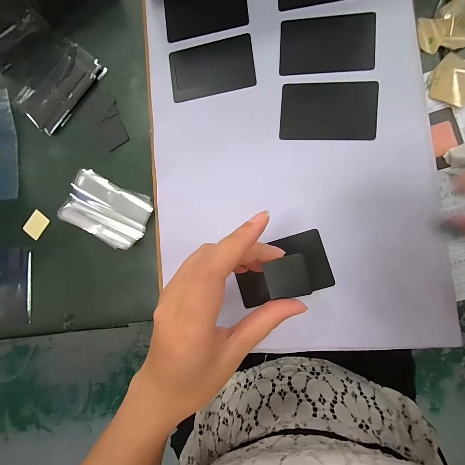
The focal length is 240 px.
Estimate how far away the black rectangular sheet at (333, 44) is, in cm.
22.6
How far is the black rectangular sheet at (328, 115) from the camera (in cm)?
22.4
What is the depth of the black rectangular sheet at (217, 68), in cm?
24.2
